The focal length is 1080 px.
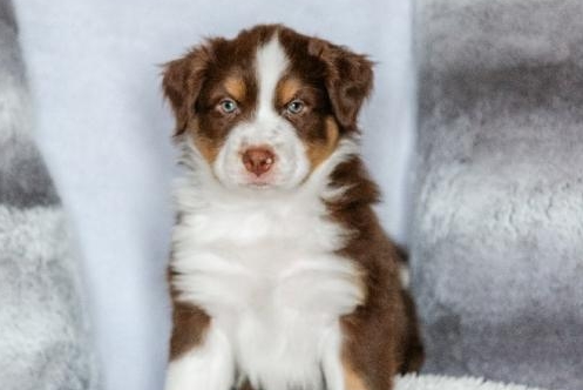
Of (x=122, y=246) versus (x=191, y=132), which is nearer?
(x=191, y=132)

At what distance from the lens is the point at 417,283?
4.02 meters

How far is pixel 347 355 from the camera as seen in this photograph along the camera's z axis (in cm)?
323

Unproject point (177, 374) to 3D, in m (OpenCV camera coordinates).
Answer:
(-0.34, 0.54, 3.24)

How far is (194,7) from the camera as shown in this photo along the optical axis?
4.10 m

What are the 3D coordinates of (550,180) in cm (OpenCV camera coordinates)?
(90, -5, 377)

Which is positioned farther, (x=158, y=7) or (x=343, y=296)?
(x=158, y=7)

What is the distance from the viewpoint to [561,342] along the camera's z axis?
377 cm

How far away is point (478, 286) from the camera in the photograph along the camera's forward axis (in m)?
3.87

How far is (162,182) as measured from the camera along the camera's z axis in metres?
4.10

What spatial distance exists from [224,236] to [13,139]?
0.95 meters

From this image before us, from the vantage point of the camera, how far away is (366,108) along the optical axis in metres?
4.14

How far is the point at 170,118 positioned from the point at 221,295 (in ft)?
3.38

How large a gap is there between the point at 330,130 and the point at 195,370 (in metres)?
0.85

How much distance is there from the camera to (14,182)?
12.4 feet

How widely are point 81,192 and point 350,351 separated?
1.35 meters

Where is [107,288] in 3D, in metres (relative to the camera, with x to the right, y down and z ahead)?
(-0.70, 0.36, 4.08)

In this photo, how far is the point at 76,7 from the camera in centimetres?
402

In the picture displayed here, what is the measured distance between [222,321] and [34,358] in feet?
2.67

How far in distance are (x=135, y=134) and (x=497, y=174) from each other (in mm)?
1352

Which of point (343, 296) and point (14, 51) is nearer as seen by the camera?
point (343, 296)
